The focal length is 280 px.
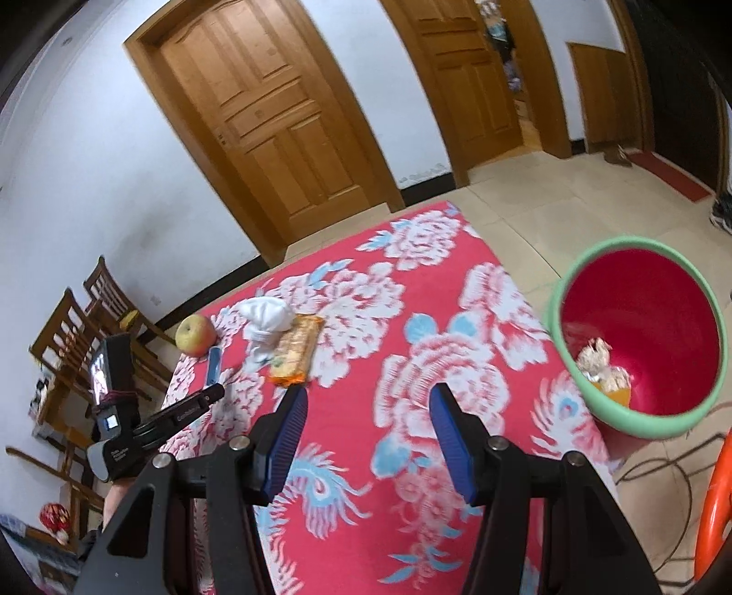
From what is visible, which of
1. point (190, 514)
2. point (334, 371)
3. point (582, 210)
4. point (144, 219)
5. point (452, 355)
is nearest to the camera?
point (190, 514)

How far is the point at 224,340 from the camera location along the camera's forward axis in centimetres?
41.9

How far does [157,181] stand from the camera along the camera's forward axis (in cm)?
124.9

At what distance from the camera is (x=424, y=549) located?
0.456ft

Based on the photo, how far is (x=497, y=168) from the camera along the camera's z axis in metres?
1.576

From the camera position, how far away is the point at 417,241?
37.1 cm

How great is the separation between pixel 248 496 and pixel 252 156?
190.7 centimetres

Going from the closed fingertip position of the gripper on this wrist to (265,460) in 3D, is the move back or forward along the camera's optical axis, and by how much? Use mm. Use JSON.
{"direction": "back", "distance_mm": 57}

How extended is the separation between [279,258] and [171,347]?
112.7cm

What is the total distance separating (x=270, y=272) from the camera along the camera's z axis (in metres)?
1.796

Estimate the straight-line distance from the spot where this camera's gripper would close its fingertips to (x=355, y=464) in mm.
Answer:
111

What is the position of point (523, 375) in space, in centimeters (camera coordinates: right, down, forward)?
(12.4, 4.5, 19.6)

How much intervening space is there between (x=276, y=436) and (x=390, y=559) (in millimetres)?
149

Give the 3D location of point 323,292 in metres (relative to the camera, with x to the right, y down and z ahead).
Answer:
(-0.059, -0.036, 0.382)

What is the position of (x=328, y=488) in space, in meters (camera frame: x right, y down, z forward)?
(-0.031, 0.138, 0.198)

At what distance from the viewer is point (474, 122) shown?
149.8 centimetres

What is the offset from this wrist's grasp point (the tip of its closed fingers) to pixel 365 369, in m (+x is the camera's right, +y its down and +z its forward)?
(-0.003, 0.012, 0.138)

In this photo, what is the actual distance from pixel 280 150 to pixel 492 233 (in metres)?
1.332

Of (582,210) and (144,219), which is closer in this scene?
(582,210)

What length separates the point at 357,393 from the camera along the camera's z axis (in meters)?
0.251

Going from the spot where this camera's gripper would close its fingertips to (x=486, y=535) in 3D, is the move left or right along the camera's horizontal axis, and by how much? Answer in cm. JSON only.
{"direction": "right", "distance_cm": 2.6}

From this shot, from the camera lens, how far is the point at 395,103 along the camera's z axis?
1176 mm

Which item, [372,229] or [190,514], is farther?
[372,229]

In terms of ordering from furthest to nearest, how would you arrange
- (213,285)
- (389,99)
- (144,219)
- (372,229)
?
1. (213,285)
2. (144,219)
3. (389,99)
4. (372,229)

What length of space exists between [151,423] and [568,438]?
30.8 cm

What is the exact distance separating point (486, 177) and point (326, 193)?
1061mm

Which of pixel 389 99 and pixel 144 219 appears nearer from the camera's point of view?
pixel 389 99
